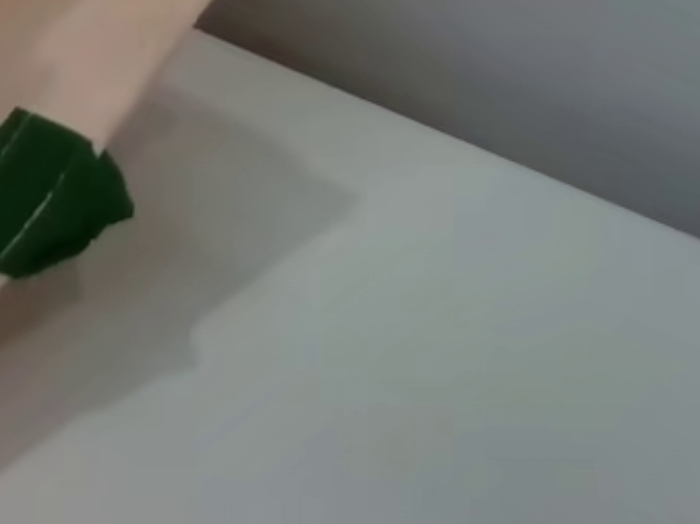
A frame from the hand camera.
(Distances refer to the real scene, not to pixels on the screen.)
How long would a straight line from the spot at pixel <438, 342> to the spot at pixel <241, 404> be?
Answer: about 5.2 cm
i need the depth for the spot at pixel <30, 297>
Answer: about 32.5 cm
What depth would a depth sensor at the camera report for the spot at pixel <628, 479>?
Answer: about 28.2 cm
